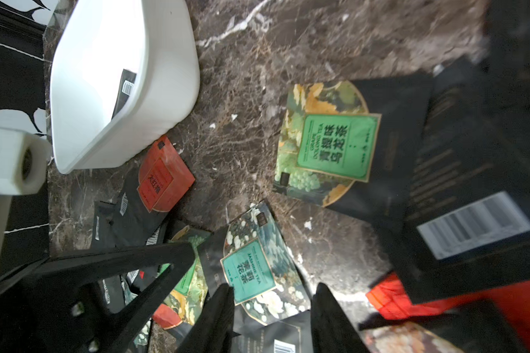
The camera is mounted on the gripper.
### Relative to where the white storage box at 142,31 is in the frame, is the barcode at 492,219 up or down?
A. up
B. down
B

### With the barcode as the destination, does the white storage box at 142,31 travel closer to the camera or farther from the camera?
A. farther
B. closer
B

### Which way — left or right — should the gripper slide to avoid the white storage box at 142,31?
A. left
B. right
B

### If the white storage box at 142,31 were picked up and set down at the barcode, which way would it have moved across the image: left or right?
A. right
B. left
A

